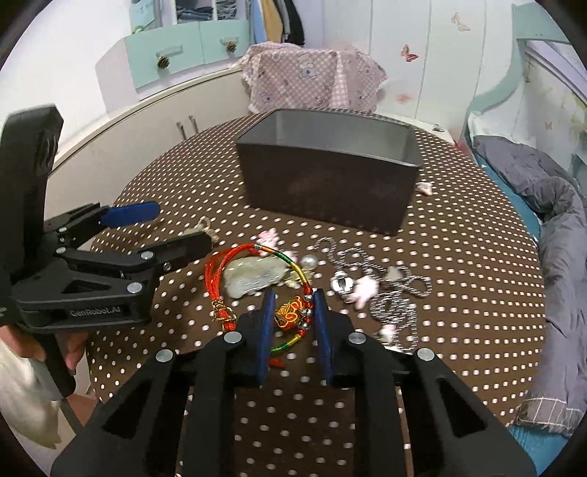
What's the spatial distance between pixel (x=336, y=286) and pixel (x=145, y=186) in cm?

27.4 centimetres

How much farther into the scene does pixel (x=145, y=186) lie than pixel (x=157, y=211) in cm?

7.3 centimetres

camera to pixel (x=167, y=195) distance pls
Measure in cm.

23.6 centimetres

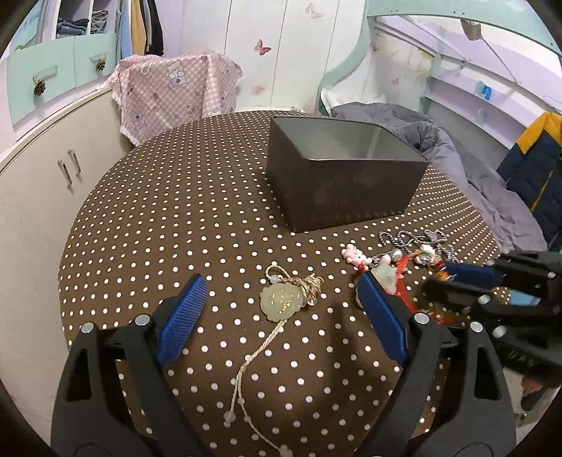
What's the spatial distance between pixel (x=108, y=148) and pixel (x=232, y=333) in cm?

97.0 centimetres

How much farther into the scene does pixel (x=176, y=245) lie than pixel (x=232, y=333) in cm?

4.2 centimetres

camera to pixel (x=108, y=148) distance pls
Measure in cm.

66.7 centimetres

